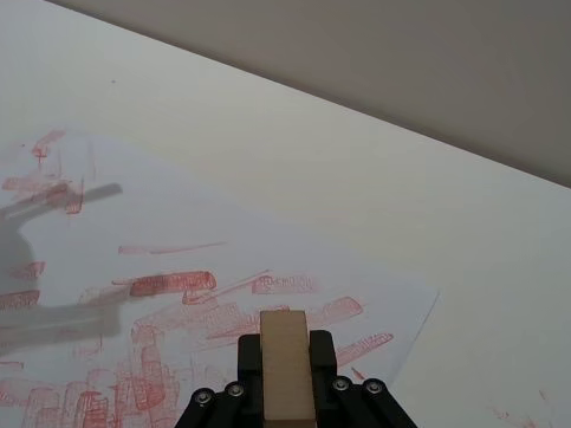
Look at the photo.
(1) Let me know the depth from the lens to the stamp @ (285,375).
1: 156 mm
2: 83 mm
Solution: 1
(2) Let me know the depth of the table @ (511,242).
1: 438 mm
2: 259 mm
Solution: 2
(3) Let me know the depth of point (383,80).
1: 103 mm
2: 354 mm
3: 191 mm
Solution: 2
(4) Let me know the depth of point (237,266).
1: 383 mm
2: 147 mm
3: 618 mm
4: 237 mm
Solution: 4
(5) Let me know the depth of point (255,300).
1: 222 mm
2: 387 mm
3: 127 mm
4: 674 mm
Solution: 1
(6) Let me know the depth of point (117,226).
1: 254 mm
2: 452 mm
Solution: 1
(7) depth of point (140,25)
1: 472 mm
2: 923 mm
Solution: 1
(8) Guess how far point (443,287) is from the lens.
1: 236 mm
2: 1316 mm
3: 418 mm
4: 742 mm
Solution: 1
